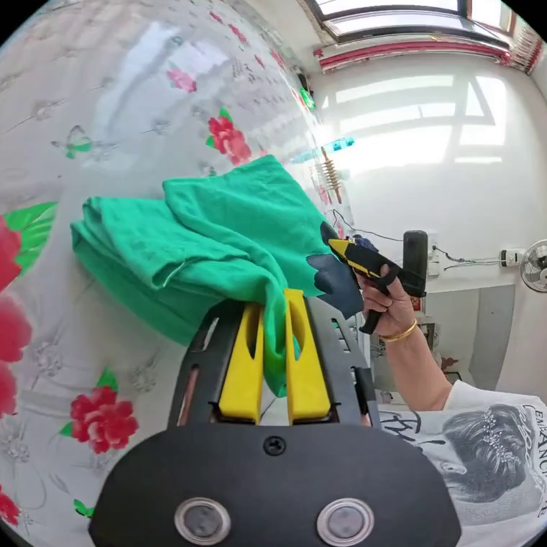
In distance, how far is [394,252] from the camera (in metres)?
1.41

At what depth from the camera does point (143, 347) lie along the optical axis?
17.2 centimetres

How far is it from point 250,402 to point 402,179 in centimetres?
174.5

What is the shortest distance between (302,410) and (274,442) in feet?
0.05

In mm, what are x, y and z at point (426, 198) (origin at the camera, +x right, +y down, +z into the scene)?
(1137, -589, 1201)

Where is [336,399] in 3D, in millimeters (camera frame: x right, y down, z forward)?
(22, 43, 59)

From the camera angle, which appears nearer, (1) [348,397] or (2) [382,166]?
(1) [348,397]

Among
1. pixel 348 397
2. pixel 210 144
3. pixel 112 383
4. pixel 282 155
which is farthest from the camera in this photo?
pixel 282 155

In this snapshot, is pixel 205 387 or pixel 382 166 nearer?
pixel 205 387

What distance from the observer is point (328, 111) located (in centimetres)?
142.7

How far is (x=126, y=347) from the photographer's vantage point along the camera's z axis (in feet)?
0.51

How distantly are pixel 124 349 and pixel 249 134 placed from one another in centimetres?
52.9

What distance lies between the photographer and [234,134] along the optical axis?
0.40m

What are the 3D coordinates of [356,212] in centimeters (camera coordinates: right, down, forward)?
(66.8, -50.2, 151.7)

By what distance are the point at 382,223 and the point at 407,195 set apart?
0.978 ft

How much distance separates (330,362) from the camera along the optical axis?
7.3 centimetres

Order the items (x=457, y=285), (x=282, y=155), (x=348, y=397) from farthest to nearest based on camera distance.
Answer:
(x=457, y=285), (x=282, y=155), (x=348, y=397)

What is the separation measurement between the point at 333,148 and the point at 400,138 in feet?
1.90

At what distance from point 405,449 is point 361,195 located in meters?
1.72

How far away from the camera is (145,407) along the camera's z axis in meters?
0.16

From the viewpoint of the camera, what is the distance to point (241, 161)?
15.88 inches

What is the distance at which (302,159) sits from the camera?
842mm

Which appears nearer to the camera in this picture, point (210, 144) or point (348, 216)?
point (210, 144)
